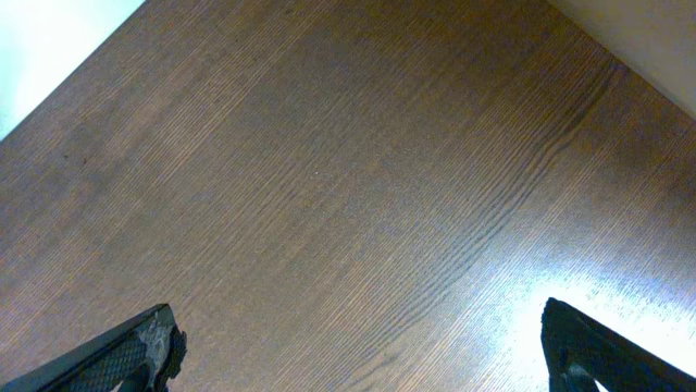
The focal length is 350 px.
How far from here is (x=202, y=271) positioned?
33.0 centimetres

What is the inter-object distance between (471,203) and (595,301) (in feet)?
0.486

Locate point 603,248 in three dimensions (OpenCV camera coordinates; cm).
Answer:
(24.9, 5.2, 33.7)

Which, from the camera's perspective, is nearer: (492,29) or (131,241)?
(131,241)

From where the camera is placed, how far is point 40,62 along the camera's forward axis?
0.322 metres

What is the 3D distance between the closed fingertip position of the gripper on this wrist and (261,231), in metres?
0.253

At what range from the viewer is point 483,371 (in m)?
0.323

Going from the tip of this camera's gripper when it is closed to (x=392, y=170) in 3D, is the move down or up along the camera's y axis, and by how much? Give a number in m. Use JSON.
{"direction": "up", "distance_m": 0.058}

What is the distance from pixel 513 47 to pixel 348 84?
176 mm

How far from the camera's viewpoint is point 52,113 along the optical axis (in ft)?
1.137

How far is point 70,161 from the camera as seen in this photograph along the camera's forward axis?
341mm

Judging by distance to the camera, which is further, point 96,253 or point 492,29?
point 492,29

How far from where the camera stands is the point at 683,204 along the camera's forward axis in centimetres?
34.3

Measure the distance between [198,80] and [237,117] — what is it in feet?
0.184

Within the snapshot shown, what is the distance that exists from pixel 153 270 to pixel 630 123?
48.9 centimetres

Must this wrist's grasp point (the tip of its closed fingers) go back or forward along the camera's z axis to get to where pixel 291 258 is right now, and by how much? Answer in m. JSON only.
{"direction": "forward", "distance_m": 0.238}

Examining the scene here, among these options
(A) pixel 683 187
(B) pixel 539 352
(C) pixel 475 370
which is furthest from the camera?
(A) pixel 683 187

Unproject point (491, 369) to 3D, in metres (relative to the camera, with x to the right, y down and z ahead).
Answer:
(0.135, 0.161, 0.323)

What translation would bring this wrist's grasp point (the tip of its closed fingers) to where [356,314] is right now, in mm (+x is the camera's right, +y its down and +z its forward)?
(11, 76, 232)

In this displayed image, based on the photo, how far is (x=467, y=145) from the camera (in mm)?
348

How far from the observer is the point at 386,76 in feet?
1.167

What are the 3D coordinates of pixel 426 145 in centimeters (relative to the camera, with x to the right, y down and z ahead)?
(8.1, -4.9, 34.8)

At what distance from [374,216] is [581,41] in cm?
28.3

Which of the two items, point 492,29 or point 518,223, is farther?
point 492,29

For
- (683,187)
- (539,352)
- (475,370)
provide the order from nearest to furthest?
(539,352) < (475,370) < (683,187)

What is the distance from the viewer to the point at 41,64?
325 mm
